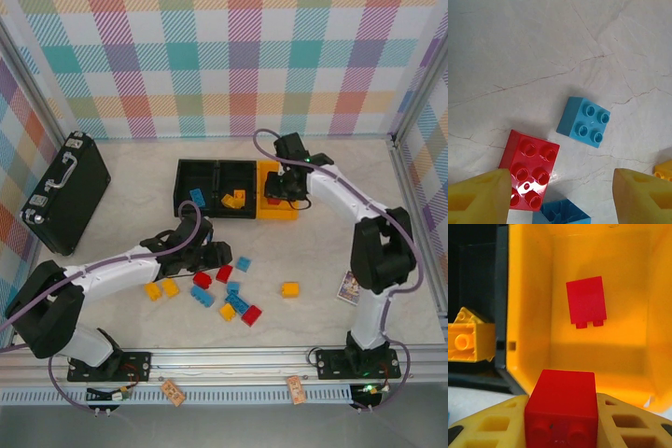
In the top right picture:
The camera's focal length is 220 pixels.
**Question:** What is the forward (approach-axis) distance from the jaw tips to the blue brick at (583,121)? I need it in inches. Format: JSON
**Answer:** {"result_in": 3}

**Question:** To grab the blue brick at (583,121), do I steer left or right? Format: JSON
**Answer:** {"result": "right"}

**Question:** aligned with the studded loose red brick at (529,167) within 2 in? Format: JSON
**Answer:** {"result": true}

